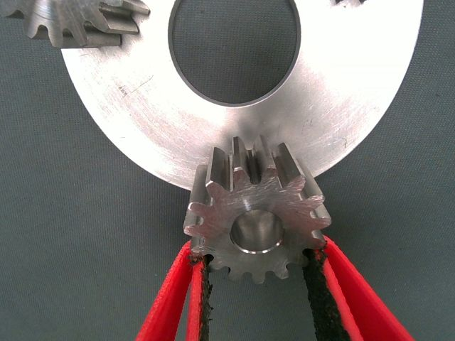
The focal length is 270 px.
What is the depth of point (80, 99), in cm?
11.9
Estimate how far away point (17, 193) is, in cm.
14.1
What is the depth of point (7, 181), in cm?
13.9
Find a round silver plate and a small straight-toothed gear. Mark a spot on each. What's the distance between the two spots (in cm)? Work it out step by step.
Round silver plate: at (340, 85), depth ≈ 10.8 cm
Small straight-toothed gear: at (257, 180), depth ≈ 7.1 cm
Offset in the image plane ≈ 5.1 cm
Depth offset = 10.8 - 7.1 = 3.7 cm
Total distance = sqrt(offset in the image plane^2 + depth offset^2) = sqrt(5.1^2 + 3.7^2) = 6.3 cm
